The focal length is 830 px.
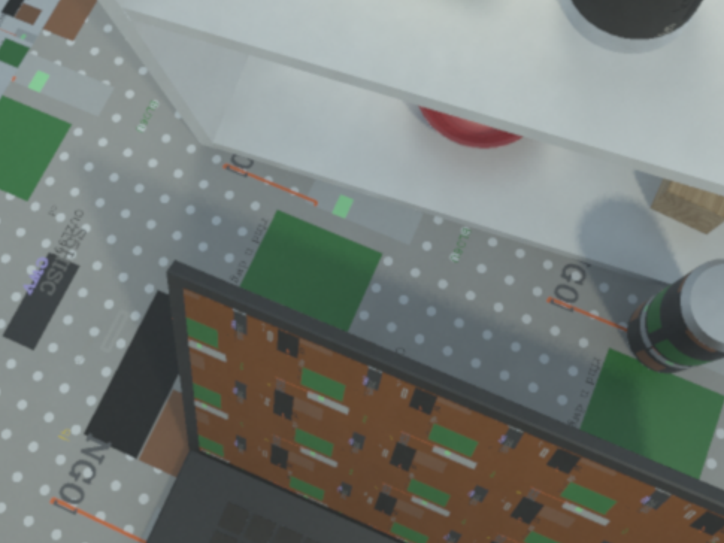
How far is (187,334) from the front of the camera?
445mm

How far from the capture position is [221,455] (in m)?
0.56

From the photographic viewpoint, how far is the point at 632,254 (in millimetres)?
578

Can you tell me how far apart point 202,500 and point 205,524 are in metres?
0.01

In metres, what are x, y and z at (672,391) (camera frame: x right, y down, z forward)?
(0.215, 0.083, 0.569)

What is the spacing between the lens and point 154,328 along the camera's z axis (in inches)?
23.77

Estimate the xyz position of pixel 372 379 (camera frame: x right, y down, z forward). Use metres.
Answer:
(0.005, 0.052, 0.401)

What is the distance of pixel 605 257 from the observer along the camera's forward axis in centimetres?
57.9

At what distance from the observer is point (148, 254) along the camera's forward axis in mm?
616

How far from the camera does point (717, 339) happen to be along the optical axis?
443 millimetres

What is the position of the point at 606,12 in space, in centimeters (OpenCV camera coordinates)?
(11.5, -12.1, 37.5)

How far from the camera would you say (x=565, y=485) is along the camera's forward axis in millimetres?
404

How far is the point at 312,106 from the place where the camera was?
618 millimetres
